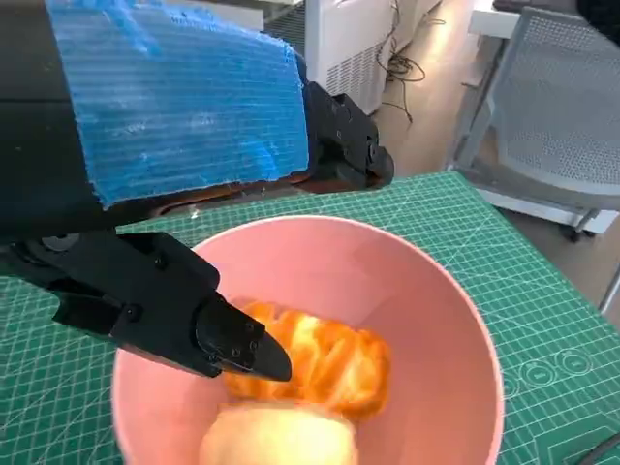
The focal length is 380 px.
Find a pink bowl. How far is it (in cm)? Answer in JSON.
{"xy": [334, 268], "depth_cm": 29.0}
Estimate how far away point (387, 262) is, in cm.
27.5
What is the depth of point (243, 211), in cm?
42.4
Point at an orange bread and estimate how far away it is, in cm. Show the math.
Position in the image: (341, 362)
Edge pixels: (302, 402), (318, 319)
Size in the image = √((318 − 302)² + (402 − 319)²) = 85 px
Physical size ≈ 5.3 cm
Distance from the camera = focal length × physical size ÷ size in the image = 380 × 5.3 ÷ 85 = 23.7 cm
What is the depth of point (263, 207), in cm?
43.1
